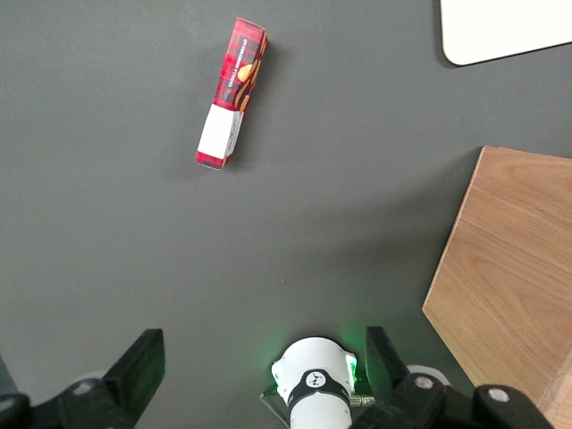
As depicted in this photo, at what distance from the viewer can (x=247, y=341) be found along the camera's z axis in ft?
2.462

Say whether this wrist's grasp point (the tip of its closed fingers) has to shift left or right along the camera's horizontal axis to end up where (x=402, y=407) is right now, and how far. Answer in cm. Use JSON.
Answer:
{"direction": "right", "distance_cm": 4.3}

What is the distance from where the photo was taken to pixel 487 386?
10.3cm

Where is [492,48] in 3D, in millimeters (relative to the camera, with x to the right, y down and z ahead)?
(341, -284, 574)

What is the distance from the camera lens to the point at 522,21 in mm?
563

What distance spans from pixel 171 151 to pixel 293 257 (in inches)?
11.98

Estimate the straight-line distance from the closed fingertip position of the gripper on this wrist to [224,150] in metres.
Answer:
0.410

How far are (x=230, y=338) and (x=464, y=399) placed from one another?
2.296 feet

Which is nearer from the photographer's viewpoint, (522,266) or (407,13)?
(522,266)

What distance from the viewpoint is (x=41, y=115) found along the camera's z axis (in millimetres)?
595

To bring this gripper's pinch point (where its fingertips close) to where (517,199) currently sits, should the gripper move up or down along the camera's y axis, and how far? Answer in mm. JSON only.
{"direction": "up", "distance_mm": 81}

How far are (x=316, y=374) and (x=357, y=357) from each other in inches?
5.89

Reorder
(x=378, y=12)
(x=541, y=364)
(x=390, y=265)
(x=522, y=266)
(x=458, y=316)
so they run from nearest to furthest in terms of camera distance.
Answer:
(x=541, y=364)
(x=522, y=266)
(x=378, y=12)
(x=458, y=316)
(x=390, y=265)

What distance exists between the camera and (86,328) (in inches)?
28.85

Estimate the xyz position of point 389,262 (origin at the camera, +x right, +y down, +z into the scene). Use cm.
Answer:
(20.2, 8.7, 69.6)

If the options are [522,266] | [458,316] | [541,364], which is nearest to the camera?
[541,364]

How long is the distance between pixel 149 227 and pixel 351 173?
396mm

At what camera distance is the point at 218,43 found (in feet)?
1.859

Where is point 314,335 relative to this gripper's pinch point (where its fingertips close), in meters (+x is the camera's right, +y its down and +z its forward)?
(0.068, 0.199, 0.585)

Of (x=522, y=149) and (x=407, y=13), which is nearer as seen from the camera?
(x=407, y=13)

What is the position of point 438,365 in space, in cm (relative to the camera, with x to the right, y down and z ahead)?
(34.0, 33.3, 78.1)

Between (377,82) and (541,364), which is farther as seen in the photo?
(377,82)

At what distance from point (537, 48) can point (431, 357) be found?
0.635 m

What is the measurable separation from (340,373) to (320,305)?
13.8 centimetres

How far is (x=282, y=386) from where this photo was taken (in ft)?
2.282

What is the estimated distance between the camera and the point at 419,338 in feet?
2.481

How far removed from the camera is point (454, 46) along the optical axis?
571 millimetres
